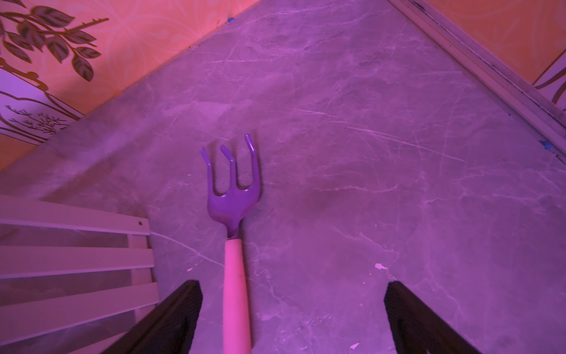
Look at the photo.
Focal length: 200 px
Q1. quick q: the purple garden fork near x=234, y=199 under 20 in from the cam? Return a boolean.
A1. True

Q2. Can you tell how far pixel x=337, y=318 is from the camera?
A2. Approximately 7 in

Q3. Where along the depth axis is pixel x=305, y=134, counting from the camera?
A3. Approximately 10 in

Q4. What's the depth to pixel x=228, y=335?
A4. Approximately 7 in

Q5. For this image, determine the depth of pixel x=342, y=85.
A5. Approximately 10 in

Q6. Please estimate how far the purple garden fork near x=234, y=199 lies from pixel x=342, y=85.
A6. Approximately 8 in

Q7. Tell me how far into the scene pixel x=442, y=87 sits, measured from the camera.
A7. Approximately 9 in

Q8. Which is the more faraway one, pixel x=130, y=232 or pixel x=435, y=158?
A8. Pixel x=130, y=232

